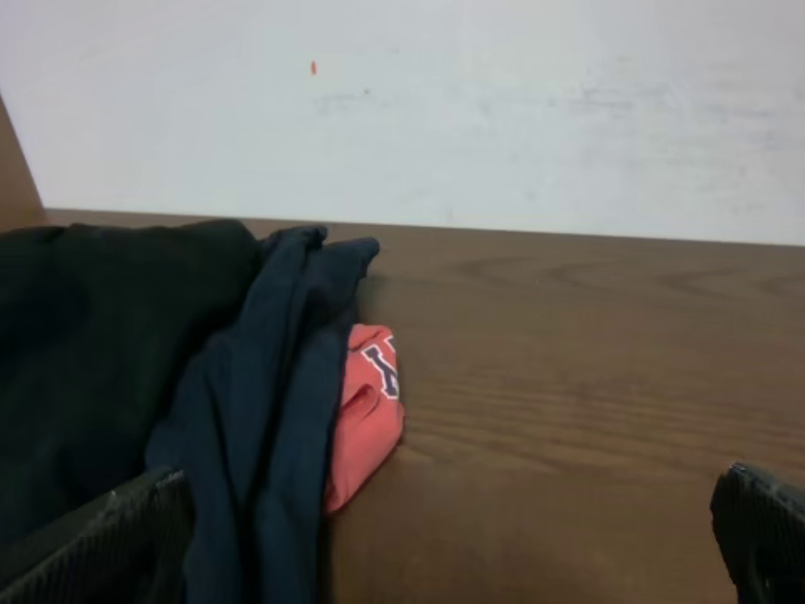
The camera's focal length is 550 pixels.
Measured sideways from the fingers, the position of the black garment at (245, 428) is 9.5 centimetres to the left.
The axial distance from the jaws to the red garment at (373, 410) is 18.5 centimetres.
The approach depth from the fingertips to the black garment at (245, 428) is about 12.3 centimetres.
Compared with the jaws, the red garment at (373, 410) is off to the left.
